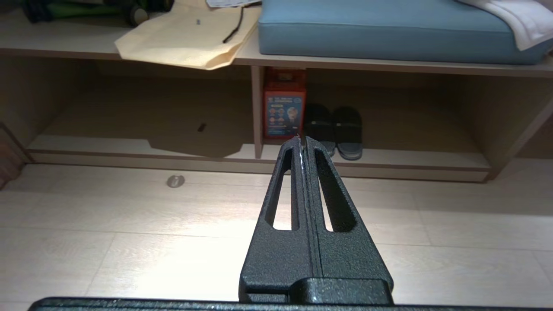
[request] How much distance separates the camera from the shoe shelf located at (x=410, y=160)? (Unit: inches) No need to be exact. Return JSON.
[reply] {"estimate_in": 38}
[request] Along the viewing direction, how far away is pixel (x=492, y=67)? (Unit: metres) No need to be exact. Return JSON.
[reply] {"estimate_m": 0.70}
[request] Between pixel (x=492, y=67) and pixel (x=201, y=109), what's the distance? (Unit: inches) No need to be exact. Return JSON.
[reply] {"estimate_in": 37}
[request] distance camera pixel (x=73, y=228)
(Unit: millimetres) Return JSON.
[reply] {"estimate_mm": 821}
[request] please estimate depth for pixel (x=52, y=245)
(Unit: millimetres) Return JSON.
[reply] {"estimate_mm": 782}
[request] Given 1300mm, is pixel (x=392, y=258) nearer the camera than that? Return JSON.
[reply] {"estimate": true}
